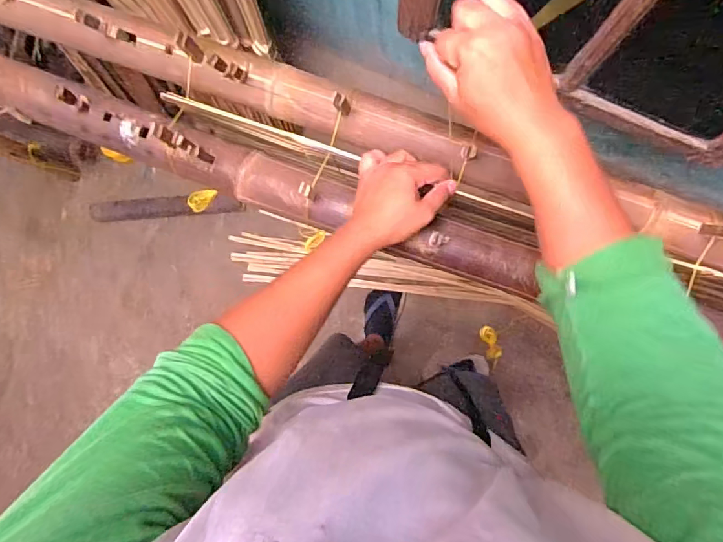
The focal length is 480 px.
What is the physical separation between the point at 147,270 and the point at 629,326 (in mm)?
1543

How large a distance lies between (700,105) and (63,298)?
1791 mm

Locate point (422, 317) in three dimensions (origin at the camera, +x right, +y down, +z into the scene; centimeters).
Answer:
(19.1, 14.7, 148.6)

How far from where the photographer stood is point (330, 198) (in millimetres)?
608

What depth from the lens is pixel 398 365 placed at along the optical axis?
1487 mm

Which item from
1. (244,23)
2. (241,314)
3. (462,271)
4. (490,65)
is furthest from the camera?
(244,23)

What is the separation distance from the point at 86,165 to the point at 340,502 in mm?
1644

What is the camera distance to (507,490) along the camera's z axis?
359 millimetres

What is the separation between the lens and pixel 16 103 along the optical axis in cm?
64.9

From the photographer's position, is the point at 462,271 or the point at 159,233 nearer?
the point at 462,271

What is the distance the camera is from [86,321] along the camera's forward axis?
1612mm

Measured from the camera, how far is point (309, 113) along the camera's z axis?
597 millimetres

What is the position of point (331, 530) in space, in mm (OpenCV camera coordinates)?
(-17, 149, 273)

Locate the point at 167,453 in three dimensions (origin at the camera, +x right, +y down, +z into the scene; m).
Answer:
(-0.131, 0.123, 0.322)

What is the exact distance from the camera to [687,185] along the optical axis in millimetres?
1288

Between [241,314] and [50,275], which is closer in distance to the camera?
[241,314]

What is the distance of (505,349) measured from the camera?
4.726 ft

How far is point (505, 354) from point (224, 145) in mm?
1097

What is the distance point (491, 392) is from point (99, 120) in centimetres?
123.2

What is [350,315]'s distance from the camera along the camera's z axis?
4.836 ft

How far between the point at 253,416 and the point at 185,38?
0.444m

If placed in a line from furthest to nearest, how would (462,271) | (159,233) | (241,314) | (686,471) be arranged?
1. (159,233)
2. (462,271)
3. (241,314)
4. (686,471)

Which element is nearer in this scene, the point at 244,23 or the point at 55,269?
the point at 244,23
